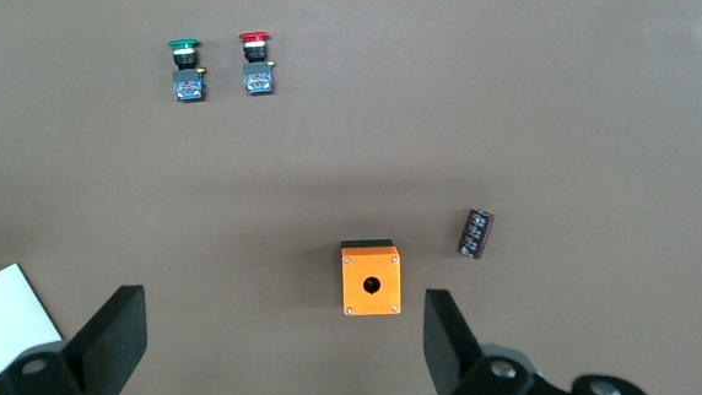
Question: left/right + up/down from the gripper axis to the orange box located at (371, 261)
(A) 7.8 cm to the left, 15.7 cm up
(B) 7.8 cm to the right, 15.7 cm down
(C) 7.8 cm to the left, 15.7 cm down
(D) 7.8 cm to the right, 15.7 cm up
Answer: (B) 7.8 cm to the right, 15.7 cm down

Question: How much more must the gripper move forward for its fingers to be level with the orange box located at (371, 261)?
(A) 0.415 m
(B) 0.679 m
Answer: (A) 0.415 m

